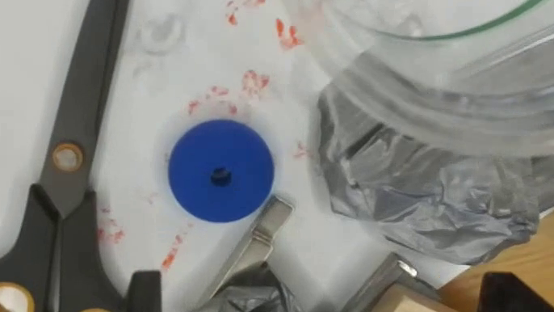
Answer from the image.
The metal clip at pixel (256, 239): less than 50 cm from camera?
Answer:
yes
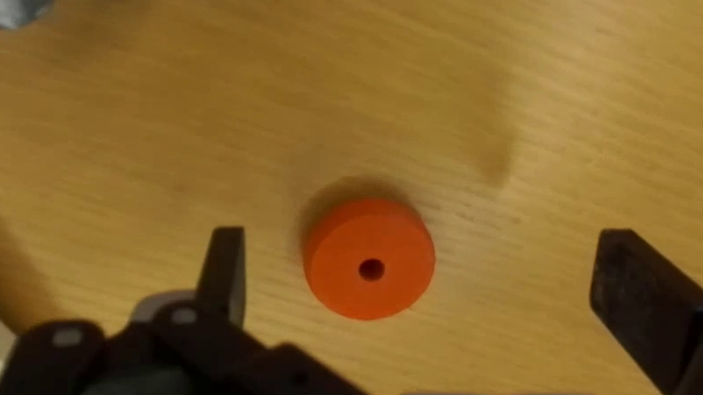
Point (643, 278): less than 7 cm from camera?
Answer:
no
